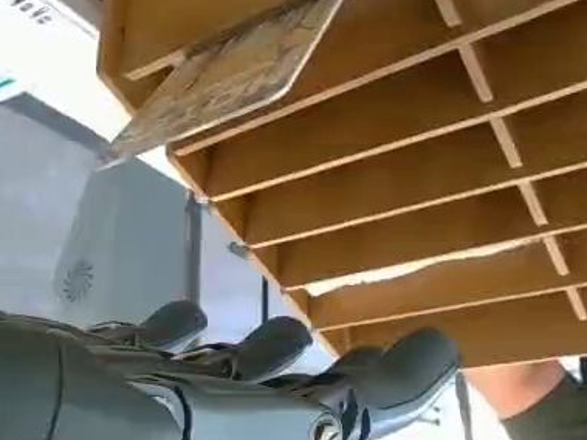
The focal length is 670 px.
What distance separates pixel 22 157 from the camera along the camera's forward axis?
1.865 meters

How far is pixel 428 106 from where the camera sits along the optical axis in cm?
20.2

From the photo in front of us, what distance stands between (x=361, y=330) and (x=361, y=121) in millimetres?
114

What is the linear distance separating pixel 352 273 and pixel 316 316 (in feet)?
0.117

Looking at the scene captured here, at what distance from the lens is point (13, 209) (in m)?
2.198

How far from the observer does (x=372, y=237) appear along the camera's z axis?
0.831 feet

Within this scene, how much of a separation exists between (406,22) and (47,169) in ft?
6.315

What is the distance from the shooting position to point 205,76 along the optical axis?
6.56 inches

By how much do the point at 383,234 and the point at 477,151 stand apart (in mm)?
52

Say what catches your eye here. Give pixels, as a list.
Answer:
- card (229, 75)

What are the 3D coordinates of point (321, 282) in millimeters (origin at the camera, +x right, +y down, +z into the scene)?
(10, 24, 260)

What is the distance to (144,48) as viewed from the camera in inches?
8.03

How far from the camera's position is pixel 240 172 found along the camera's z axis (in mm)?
232

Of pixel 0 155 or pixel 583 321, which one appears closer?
pixel 583 321

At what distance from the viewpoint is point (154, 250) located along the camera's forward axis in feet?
4.562

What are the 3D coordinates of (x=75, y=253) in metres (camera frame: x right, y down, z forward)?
(-0.466, 0.071, 1.407)
